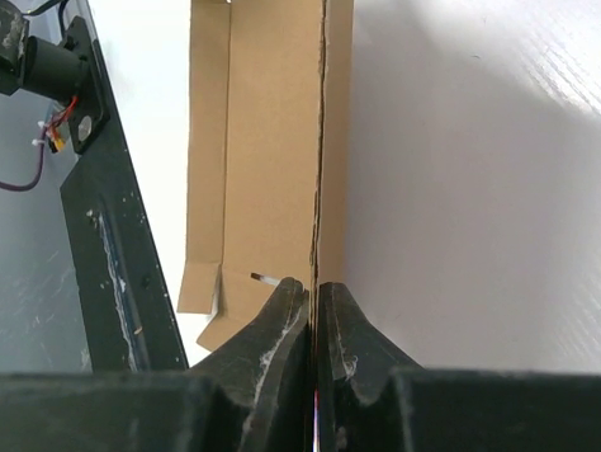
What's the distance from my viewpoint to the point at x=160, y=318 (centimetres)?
43.4 cm.
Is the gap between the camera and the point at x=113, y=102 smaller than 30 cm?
No.
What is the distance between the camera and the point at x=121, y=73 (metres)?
0.563 m.
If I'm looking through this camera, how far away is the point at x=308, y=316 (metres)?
0.117 m.
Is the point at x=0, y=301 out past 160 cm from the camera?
No.
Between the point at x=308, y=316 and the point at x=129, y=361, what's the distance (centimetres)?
38.2 cm.
